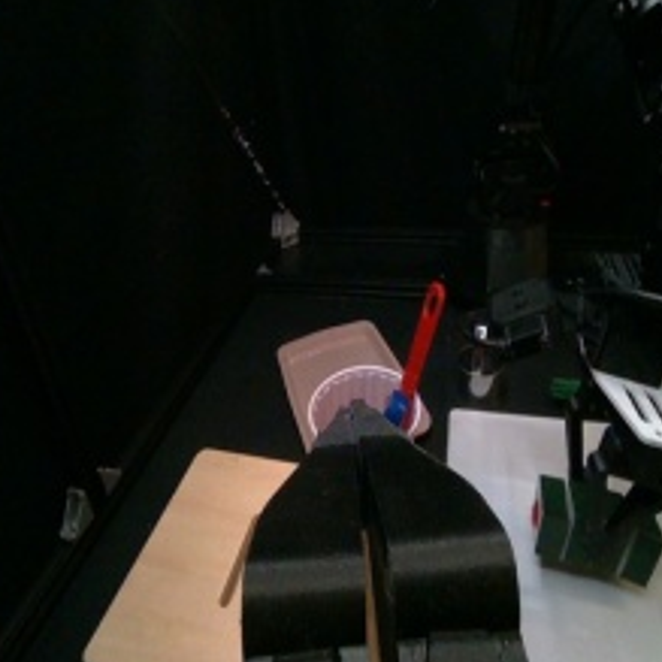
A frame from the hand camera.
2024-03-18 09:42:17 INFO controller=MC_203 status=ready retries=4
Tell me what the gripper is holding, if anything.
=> Nothing can clearly be seen in its grip, though the fingers hide part of the view.
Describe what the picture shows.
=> A black gripper reaches over a dark work surface with a wooden board, a pink tray, a white-rimmed container, a red-handled utensil, a white board and a dark green object, with other equipment in the dim background.
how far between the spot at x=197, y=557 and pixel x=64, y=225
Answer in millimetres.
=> Close to 264mm.
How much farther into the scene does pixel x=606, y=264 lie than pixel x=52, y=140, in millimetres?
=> Approximately 286mm.
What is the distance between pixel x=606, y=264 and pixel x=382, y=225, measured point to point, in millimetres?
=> Roughly 360mm.
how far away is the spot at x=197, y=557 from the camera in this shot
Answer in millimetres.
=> About 286mm.
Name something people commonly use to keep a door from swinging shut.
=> A doorstop
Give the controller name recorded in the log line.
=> MC_203
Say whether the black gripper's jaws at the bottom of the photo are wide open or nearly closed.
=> Nearly closed
